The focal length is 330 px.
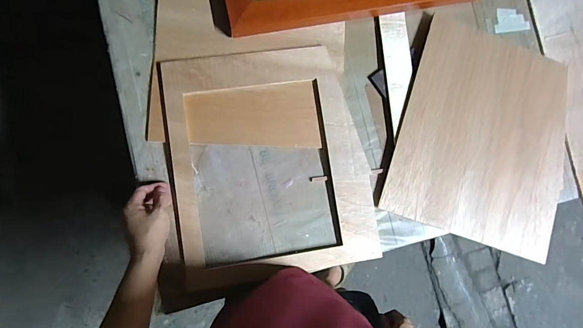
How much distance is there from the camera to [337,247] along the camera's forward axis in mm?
607

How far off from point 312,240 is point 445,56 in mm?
442

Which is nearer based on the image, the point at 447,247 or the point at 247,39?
the point at 247,39

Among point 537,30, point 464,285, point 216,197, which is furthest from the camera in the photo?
point 464,285

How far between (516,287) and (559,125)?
1085mm

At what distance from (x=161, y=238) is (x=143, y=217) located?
0.04 metres

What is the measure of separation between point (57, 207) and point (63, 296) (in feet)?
1.15

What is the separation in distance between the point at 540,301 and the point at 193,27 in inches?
67.96

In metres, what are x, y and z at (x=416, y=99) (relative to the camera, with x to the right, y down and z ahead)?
(0.241, -0.124, 0.643)

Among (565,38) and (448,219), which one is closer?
(448,219)

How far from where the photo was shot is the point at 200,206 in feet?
1.95

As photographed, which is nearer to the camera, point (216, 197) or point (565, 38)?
point (216, 197)

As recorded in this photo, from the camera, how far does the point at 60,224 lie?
133.9 centimetres

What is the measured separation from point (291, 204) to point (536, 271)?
1408 millimetres

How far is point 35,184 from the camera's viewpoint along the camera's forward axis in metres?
1.34

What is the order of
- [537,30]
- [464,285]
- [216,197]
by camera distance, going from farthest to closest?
[464,285]
[537,30]
[216,197]

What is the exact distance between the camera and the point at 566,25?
0.71 m

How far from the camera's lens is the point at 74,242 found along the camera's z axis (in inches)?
51.80

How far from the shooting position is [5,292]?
1.24 meters

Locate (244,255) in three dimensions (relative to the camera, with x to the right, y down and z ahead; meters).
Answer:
(-0.084, 0.163, 0.598)

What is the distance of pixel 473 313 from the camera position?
1.38m

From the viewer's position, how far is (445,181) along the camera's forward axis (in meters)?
0.64

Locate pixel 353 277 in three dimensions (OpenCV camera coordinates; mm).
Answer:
(256, 470, 1380)
